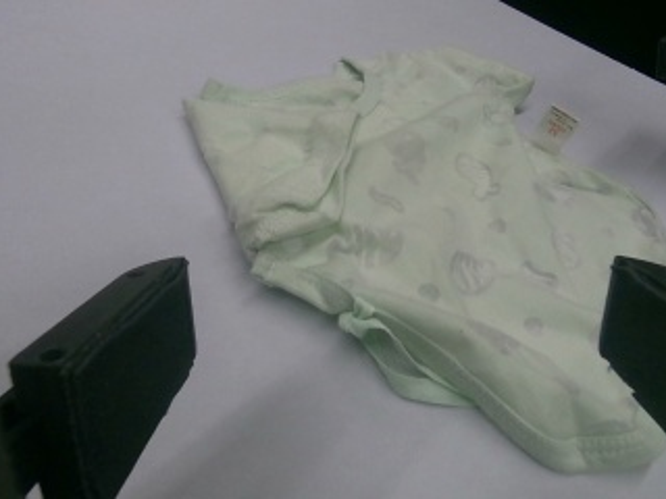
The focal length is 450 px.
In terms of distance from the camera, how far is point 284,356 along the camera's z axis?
0.152 meters

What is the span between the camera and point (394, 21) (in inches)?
15.02

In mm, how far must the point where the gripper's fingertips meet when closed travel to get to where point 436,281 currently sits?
66

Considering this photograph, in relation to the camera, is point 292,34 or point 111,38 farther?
point 292,34

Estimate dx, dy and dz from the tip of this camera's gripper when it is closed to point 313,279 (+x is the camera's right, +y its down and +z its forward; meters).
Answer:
(-0.021, 0.003, 0.047)

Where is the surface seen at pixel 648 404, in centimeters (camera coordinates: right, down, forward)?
(5.8, 2.8, 8.0)

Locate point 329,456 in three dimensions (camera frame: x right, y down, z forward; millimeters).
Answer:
(-1, 61, 133)

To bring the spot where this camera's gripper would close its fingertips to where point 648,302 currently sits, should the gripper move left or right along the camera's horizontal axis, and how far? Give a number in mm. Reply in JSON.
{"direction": "right", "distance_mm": 43}

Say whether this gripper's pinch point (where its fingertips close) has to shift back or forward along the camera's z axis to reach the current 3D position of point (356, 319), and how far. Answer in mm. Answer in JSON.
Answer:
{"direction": "forward", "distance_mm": 38}

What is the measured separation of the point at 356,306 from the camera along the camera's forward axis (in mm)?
150

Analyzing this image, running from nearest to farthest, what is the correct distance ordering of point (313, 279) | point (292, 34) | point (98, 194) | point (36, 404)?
1. point (36, 404)
2. point (313, 279)
3. point (98, 194)
4. point (292, 34)

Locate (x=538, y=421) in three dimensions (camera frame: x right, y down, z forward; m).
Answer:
(0.065, 0.055, 0.141)

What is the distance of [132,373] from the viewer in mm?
70

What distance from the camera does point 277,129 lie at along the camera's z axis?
21.9cm

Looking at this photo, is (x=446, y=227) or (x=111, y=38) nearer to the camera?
(x=446, y=227)

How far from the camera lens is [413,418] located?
0.145 m

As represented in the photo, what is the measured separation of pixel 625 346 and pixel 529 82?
270 mm

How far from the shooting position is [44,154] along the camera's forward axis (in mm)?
195

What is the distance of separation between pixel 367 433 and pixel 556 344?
0.294ft

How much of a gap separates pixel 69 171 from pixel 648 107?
1.403 feet

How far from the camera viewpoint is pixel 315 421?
0.139 m

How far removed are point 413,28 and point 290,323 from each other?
0.318m

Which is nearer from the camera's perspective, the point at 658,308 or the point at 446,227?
the point at 658,308

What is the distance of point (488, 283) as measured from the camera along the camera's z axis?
0.618ft

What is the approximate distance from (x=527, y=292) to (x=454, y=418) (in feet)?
0.234

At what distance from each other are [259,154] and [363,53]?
16.5cm

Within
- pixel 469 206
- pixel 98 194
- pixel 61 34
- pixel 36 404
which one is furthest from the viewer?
pixel 61 34
